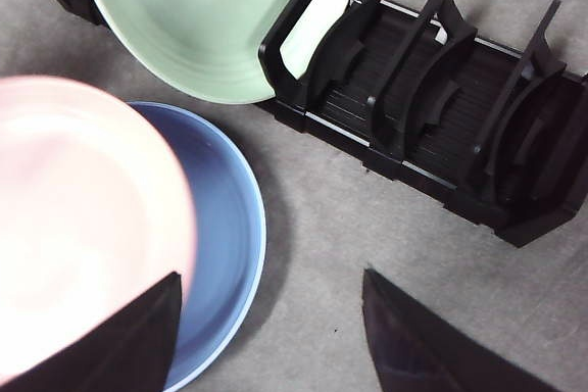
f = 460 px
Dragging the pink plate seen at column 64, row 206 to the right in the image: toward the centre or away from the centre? toward the centre
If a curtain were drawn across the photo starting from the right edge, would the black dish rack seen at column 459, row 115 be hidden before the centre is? yes
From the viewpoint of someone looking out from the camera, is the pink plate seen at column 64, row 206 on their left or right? left
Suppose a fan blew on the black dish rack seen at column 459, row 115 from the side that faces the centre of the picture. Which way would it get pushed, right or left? right
